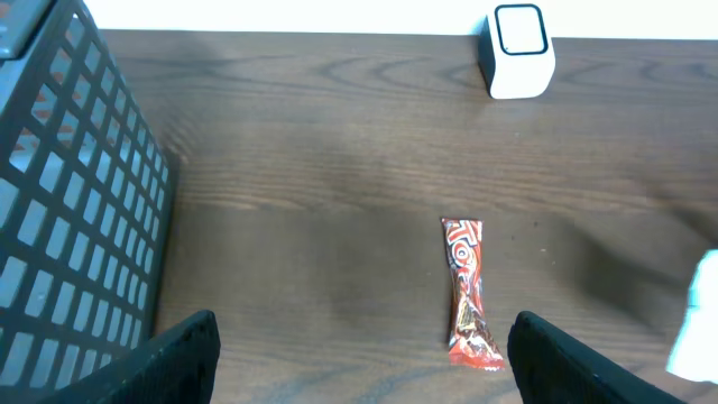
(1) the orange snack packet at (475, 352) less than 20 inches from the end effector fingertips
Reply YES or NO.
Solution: YES.
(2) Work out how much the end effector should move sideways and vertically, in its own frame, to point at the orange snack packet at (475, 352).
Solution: 4.3 inches to the right; 8.5 inches down.
